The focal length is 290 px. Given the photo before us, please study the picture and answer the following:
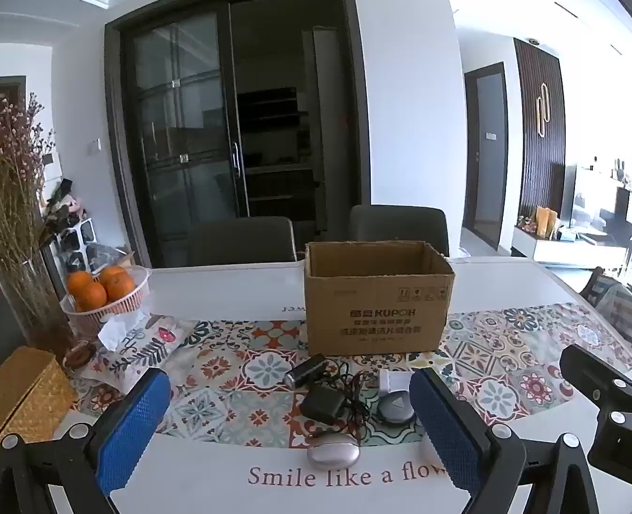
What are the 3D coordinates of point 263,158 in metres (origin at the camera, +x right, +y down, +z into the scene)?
(-0.621, -1.225, 3.414)

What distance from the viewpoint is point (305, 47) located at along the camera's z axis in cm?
149.4

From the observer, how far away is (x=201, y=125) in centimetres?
155.5

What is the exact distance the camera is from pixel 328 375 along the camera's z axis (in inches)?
16.70

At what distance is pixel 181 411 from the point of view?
358 millimetres

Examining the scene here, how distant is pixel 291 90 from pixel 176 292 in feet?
10.405

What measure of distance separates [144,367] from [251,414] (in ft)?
0.657

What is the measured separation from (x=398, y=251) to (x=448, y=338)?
19.5 cm

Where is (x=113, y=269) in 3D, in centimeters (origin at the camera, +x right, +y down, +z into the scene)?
(-49.3, 1.9, 58.7)

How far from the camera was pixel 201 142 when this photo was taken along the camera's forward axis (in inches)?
62.75

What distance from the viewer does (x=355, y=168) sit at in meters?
1.661

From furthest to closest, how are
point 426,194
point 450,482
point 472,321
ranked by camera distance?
point 426,194
point 472,321
point 450,482

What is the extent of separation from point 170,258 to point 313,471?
1.949m

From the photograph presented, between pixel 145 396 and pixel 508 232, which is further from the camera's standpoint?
pixel 508 232

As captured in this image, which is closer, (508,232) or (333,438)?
(333,438)

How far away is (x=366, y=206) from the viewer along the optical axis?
1019 mm

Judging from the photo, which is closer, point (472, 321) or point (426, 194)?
point (472, 321)

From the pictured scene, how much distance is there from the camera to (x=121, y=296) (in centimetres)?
54.3

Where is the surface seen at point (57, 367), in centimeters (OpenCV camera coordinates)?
(-43.7, 17.6, 31.8)

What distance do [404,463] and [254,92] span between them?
3.703 m

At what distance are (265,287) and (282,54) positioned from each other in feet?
10.829

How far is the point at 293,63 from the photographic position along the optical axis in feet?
9.540

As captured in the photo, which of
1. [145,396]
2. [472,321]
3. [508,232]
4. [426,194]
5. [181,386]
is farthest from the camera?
[508,232]
